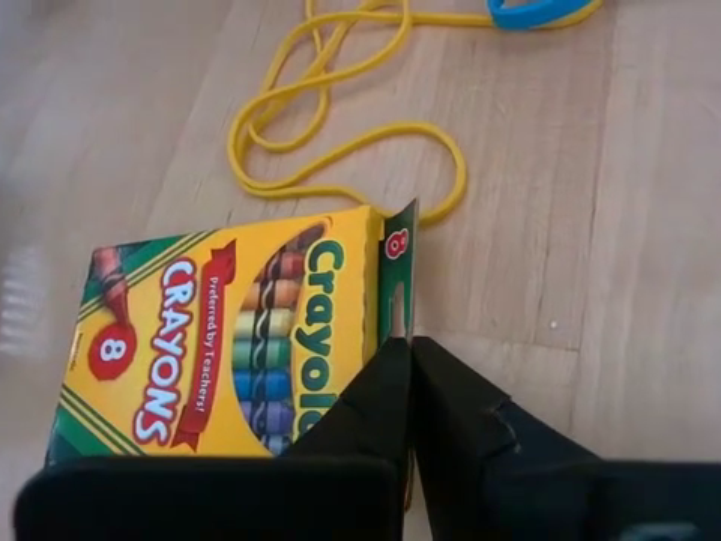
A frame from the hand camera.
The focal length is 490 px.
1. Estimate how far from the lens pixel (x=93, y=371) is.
About 5.4 in.
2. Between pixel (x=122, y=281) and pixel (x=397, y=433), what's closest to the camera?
Pixel (x=397, y=433).
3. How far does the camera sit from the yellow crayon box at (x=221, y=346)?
About 4.9 in.
